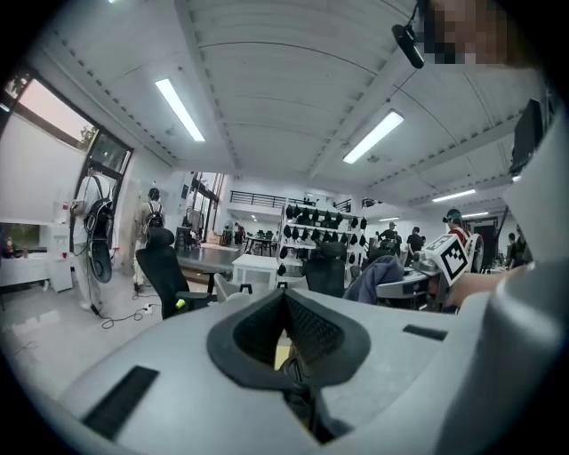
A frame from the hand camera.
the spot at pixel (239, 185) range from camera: 19.2 feet
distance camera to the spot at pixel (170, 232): 3.7 feet
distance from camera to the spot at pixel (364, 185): 12.1 feet
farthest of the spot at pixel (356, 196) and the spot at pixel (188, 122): the spot at pixel (356, 196)
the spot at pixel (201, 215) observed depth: 16.4 feet
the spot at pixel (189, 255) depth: 11.6 feet
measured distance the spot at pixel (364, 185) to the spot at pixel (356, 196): 1.6 feet
